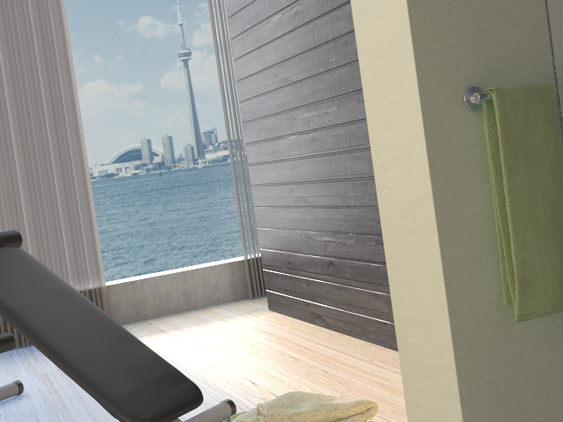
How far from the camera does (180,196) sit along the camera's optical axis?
3468 cm

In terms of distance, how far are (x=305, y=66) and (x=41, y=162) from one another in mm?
1840

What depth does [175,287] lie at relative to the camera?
5.10 m

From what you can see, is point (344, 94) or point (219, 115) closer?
point (344, 94)

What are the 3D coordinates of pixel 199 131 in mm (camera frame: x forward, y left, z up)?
(34357, 3594, 3480)

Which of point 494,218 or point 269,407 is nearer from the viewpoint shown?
point 494,218

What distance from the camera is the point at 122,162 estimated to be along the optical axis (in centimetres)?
3489

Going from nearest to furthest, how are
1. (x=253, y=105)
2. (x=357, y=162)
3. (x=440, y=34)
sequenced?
(x=440, y=34), (x=357, y=162), (x=253, y=105)

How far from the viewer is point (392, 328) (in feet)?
11.2

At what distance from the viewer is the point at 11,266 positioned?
314 centimetres

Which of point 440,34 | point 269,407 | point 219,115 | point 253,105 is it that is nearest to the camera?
point 440,34

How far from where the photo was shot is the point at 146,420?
2.55m

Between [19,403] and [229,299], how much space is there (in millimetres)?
1992

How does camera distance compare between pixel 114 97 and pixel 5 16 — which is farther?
pixel 114 97

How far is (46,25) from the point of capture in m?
4.70

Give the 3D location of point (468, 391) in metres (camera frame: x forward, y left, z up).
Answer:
(1.45, -0.34, -0.33)

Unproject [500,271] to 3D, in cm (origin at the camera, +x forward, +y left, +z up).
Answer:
(148, -41, -11)

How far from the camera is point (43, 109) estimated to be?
4.72 m

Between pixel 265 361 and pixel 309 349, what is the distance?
23 centimetres

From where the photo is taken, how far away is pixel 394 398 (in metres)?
2.80

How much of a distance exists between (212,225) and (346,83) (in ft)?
103

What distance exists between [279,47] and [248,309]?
5.54ft

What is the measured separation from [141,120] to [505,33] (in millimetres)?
33999
